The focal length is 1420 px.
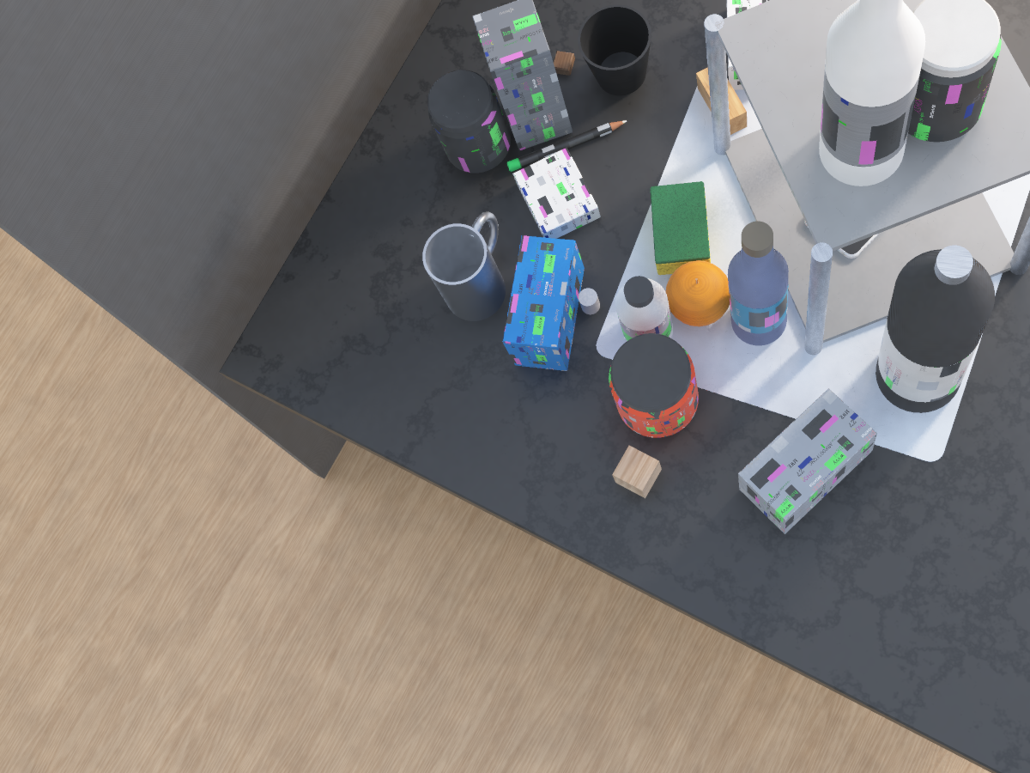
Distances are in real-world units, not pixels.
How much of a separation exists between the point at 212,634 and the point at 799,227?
3.782 feet

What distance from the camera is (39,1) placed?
3.998 ft

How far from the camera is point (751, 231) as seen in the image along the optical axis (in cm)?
132.8

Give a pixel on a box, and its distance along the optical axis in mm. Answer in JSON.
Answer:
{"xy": [807, 460], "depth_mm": 1416}

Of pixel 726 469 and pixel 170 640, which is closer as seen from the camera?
pixel 726 469

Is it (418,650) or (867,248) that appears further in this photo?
(418,650)

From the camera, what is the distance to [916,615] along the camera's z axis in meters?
1.425

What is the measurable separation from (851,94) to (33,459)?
5.385 ft

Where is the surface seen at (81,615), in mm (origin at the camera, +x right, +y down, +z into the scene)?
(-686, 361, 2242)

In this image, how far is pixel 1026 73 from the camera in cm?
157.6

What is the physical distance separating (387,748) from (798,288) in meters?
0.986

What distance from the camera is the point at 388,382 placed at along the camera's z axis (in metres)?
1.596

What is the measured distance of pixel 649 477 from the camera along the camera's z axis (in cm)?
147.6

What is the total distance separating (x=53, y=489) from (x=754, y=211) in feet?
4.302

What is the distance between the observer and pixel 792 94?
132.5 centimetres

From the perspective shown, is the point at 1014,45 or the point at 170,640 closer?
the point at 1014,45

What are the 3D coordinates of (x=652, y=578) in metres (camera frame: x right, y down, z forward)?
(0.144, 0.200, 1.481)

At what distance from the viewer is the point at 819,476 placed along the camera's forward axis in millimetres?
1409
